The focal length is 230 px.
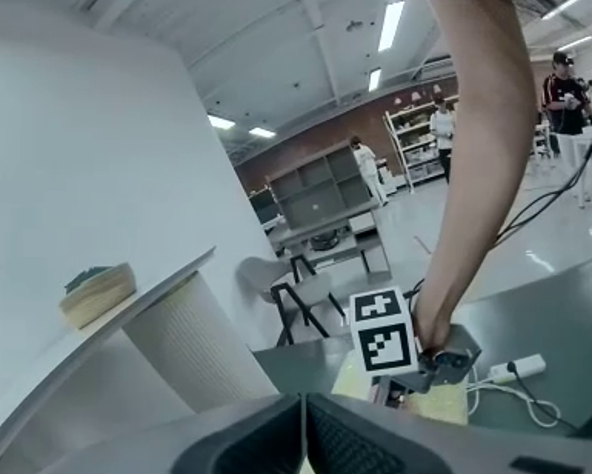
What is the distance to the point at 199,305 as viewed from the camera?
60.1cm

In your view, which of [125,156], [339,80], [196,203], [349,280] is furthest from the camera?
[339,80]

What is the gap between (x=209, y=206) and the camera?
1610 mm

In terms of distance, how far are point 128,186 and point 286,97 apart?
13.832ft

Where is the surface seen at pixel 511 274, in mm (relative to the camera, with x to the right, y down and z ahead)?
(1791, 242, 1496)

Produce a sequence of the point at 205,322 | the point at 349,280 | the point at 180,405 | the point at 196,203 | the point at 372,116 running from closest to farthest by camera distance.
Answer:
1. the point at 205,322
2. the point at 180,405
3. the point at 196,203
4. the point at 349,280
5. the point at 372,116

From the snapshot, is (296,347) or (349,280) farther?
(349,280)

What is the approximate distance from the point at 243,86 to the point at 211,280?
134.38 inches

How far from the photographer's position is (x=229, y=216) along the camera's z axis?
1807mm

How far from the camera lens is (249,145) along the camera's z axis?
5208 millimetres

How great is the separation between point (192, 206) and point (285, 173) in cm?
117.2

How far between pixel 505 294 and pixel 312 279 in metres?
1.234

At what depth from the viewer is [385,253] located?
2.063 metres

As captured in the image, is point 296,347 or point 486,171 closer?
point 486,171

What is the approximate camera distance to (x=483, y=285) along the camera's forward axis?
154.7 cm

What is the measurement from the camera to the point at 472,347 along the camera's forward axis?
225 millimetres

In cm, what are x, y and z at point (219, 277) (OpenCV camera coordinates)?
(-49.3, 25.2, 142.3)

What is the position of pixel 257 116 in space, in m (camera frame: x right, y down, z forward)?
(-0.794, -2.546, 4.687)

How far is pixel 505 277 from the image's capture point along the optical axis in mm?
1501

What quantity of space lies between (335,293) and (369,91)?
4963 mm

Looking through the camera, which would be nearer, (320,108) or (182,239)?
(182,239)

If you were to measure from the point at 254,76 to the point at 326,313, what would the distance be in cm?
352.0

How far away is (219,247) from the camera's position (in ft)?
5.060
